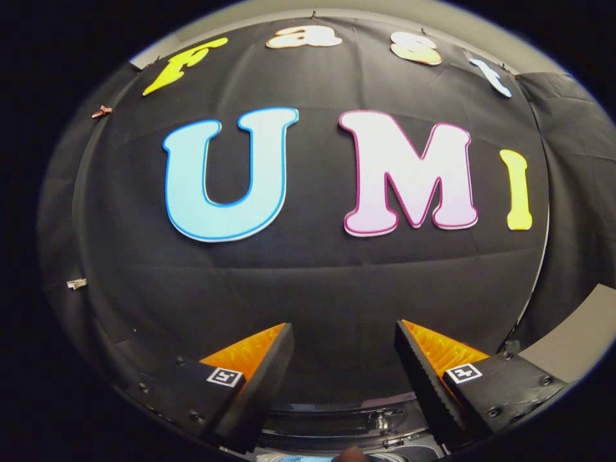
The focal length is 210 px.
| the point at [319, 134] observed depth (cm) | 40 |
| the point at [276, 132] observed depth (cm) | 40 |
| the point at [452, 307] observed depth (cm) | 42 |
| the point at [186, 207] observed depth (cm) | 40 |
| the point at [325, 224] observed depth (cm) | 41 |
